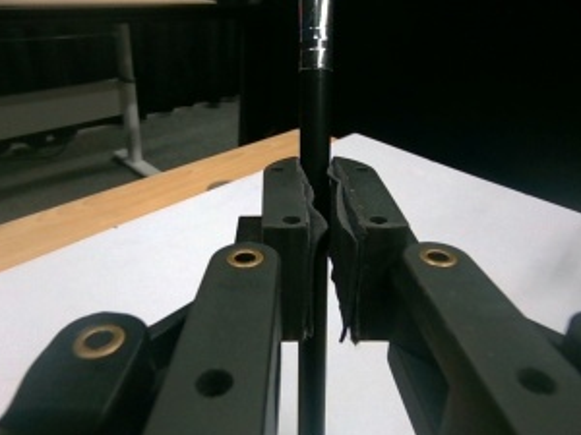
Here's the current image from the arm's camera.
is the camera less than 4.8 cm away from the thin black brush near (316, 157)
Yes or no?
no

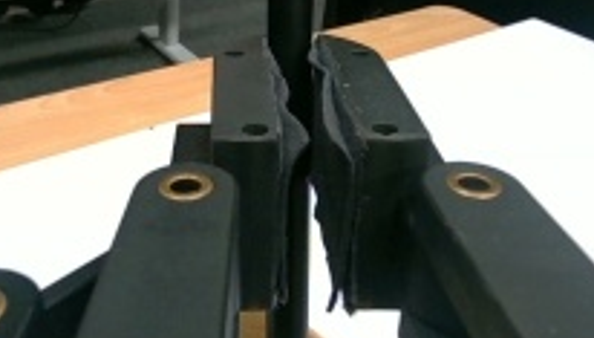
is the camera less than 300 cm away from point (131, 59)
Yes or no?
yes

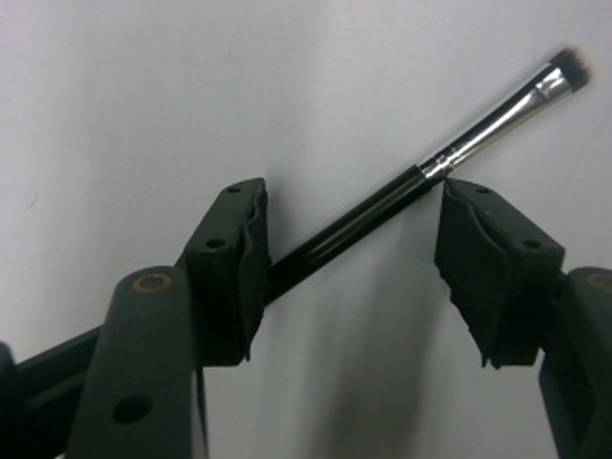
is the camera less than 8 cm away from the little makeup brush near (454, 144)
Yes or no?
no

